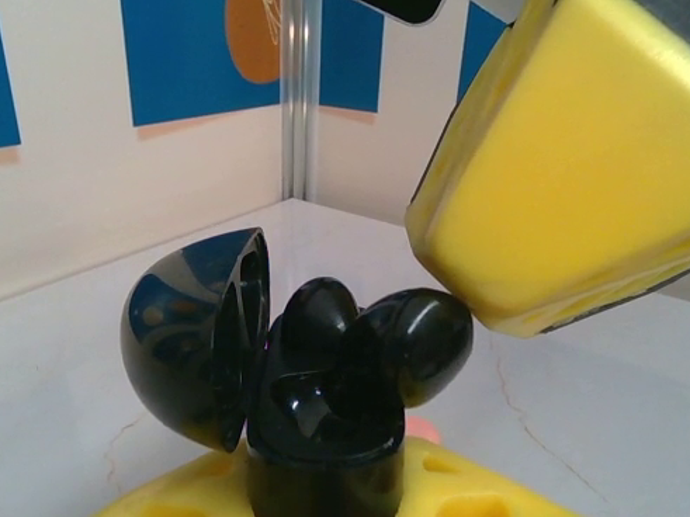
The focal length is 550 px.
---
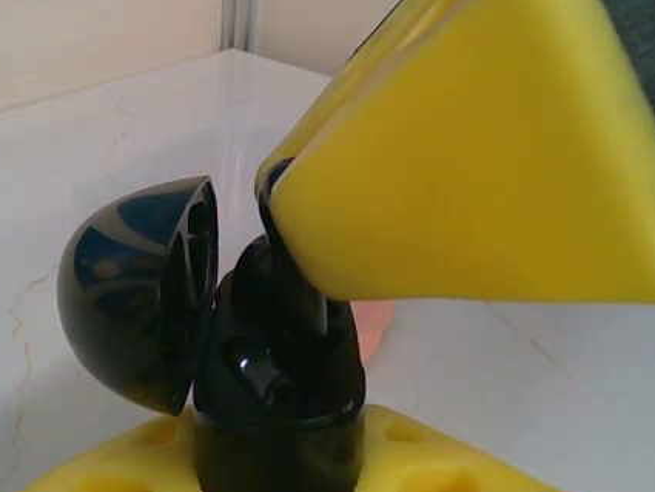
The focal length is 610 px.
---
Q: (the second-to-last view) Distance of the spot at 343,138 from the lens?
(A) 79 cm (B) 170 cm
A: A
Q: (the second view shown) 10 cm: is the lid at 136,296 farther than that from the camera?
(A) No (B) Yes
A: A
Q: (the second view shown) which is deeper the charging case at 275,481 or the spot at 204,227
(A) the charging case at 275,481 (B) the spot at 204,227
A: B
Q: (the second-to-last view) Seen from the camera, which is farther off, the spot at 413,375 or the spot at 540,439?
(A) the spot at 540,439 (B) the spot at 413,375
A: A
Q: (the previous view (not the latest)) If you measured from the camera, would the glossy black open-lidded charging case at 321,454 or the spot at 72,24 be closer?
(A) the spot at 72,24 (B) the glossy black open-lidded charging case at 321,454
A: B
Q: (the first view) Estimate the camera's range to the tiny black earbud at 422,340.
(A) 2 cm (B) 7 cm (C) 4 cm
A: B
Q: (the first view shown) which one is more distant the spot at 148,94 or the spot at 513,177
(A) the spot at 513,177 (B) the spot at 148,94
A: B
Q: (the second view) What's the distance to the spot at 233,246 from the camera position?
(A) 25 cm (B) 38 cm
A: B
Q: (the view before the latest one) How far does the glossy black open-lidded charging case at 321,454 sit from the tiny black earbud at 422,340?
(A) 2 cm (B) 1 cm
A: A
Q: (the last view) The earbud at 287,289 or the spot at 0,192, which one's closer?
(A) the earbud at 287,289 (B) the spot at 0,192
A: A
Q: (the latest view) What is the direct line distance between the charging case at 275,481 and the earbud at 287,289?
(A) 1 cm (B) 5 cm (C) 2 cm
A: C
